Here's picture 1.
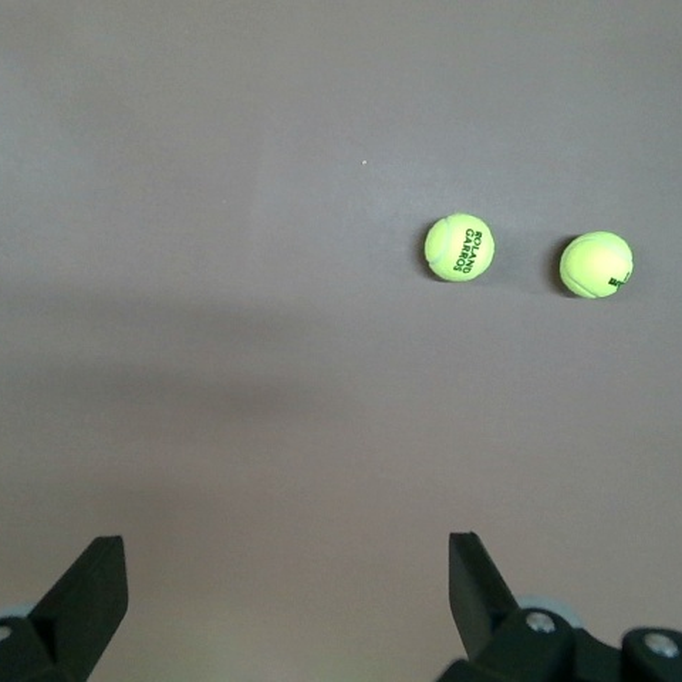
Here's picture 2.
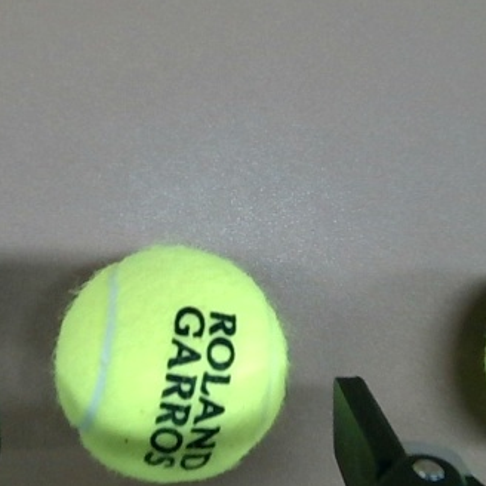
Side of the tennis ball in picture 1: right.
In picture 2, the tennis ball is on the left.
